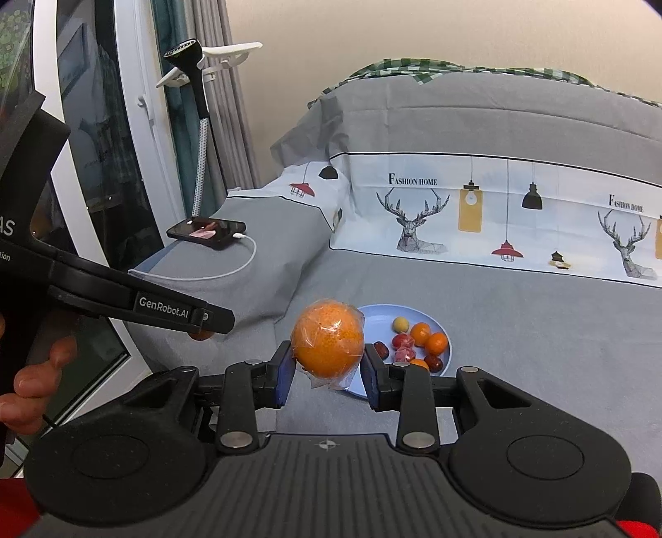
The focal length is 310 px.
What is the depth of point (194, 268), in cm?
45.1
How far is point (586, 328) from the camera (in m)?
0.407
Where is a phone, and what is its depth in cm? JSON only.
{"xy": [210, 232], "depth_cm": 51.9}
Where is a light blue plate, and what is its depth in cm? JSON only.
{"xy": [380, 316], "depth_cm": 52.5}
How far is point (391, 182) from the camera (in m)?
0.786
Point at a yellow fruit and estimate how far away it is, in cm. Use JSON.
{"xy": [327, 333], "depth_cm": 12.7}
